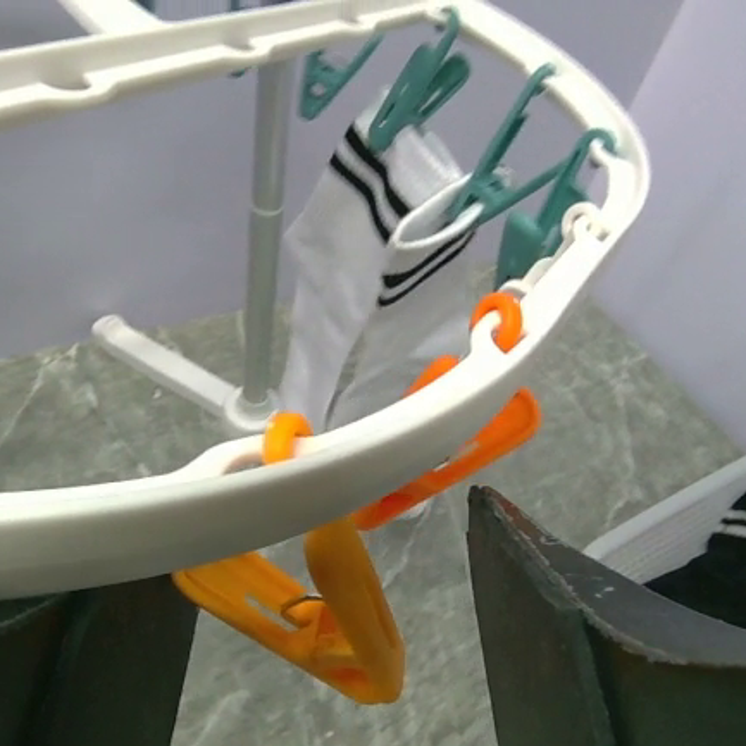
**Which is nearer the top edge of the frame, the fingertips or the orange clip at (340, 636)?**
the fingertips

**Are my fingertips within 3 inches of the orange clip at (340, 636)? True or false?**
true

